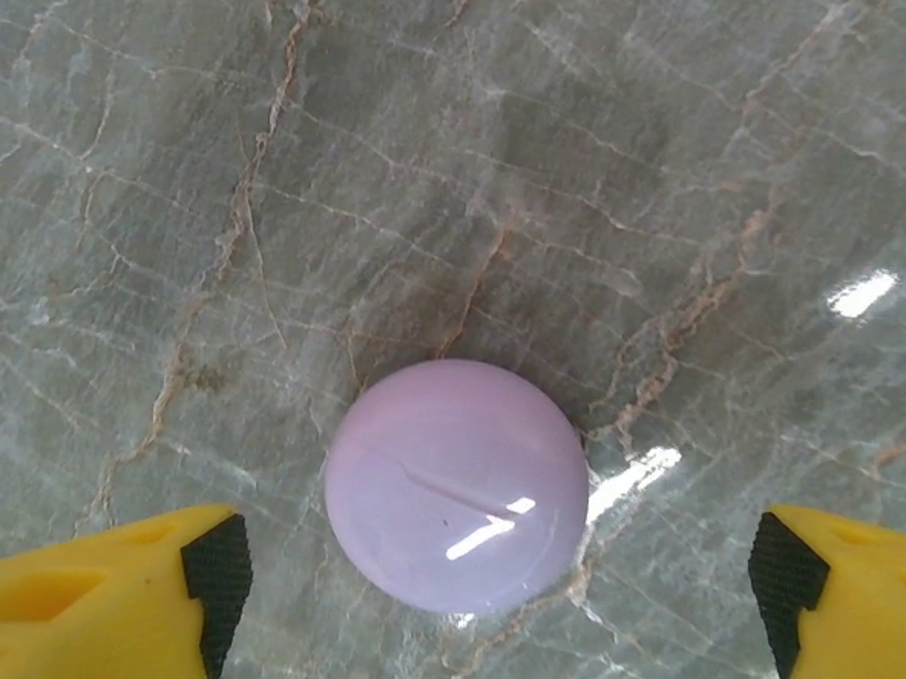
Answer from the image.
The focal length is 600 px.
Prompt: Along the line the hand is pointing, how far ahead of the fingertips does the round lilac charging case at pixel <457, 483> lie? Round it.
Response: ~1 cm

